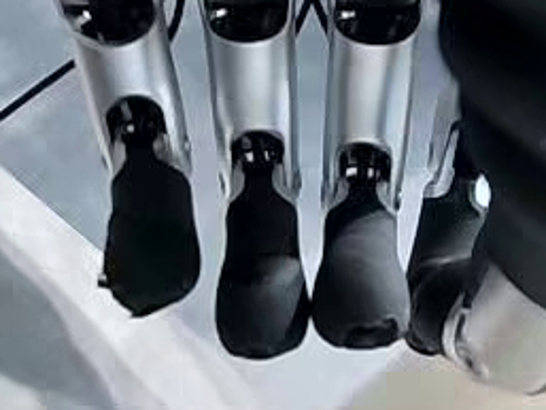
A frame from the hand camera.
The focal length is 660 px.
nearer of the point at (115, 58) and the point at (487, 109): point at (487, 109)
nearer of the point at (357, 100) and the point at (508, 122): point at (508, 122)
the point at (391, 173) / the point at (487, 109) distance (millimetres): 72
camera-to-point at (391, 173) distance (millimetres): 141
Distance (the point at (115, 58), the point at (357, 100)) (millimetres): 46
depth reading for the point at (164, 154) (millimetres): 138
